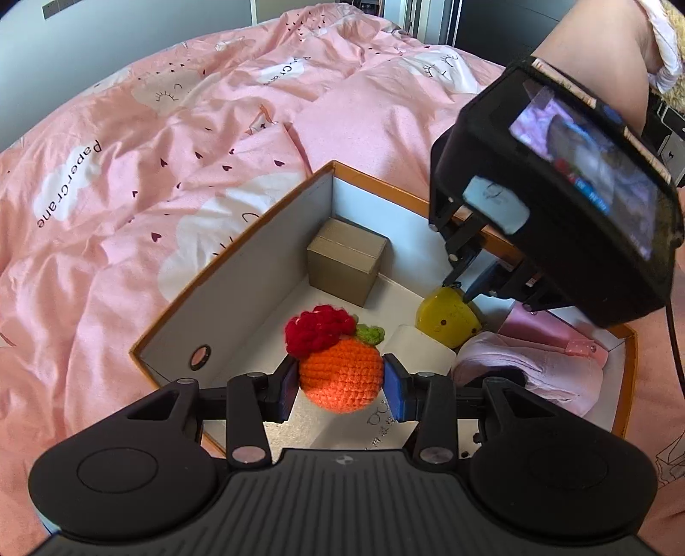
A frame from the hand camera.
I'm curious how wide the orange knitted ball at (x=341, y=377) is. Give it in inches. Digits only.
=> 1.4
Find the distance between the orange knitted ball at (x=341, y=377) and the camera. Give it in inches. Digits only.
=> 5.0
